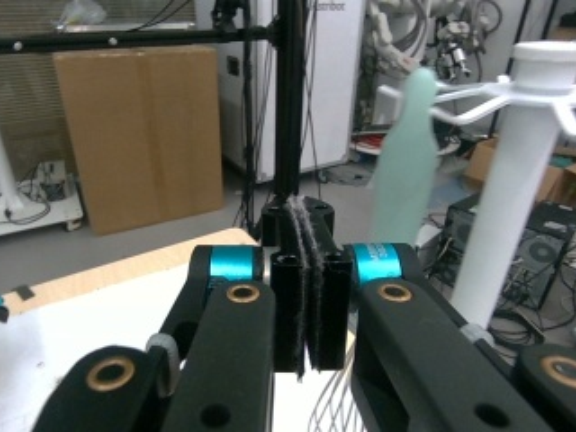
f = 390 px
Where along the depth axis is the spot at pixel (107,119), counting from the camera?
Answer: 1.78 m
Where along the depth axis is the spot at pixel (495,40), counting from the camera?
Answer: 2.89 m
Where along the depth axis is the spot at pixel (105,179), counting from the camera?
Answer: 1.90 m
